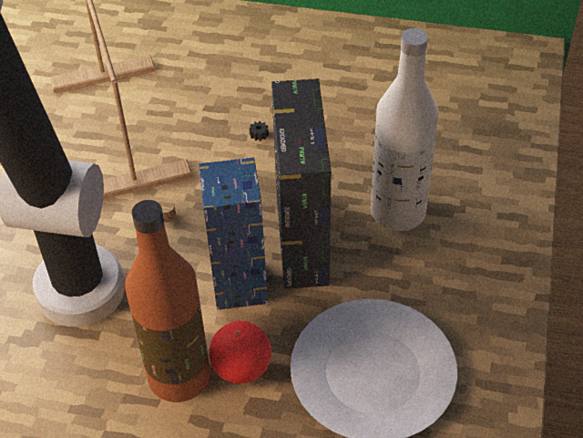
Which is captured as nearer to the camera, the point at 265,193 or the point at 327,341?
the point at 327,341

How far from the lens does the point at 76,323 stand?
1.241 m

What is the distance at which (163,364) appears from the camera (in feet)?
3.663

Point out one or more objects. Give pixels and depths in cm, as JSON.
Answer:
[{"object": "box", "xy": [234, 232], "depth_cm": 115.3}, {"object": "bottle", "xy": [404, 140], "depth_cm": 121.4}]

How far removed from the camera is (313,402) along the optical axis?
45.64 inches

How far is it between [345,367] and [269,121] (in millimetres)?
441

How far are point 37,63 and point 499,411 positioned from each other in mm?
901

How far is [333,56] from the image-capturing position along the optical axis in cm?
157.9

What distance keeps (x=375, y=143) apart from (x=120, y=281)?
36.6cm

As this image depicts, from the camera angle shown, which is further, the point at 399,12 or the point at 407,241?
the point at 399,12

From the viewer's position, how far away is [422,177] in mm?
1273

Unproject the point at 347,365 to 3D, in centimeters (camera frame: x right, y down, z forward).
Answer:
(6.8, 17.6, 120.3)

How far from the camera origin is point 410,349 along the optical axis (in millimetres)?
1215

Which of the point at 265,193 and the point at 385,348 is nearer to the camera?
the point at 385,348

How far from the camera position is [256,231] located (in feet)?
3.796

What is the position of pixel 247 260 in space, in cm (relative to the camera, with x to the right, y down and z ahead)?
(-5.3, 5.0, 119.6)

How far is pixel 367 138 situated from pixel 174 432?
21.08 inches

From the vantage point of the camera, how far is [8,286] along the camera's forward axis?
1294 millimetres
